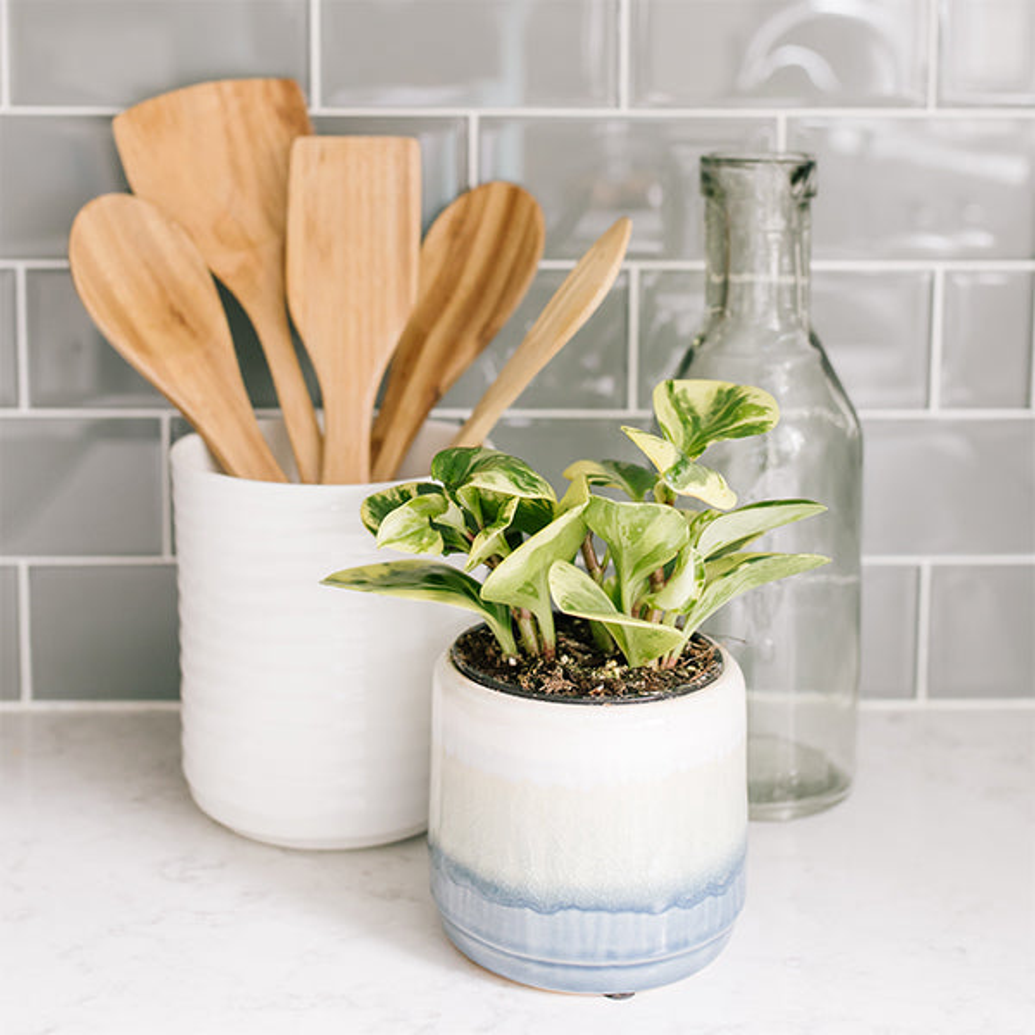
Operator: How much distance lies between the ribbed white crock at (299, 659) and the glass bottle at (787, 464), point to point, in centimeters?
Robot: About 21.6 cm apart.
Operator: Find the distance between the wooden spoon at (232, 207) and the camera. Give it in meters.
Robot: It's 0.914 m away.
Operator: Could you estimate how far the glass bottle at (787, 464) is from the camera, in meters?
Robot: Somewhere near 0.887 m.
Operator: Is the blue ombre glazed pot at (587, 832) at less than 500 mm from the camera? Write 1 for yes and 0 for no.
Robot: 0
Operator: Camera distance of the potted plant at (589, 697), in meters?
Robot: Roughly 0.744 m from the viewpoint.
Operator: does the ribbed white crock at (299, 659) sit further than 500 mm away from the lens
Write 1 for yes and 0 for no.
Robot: 1
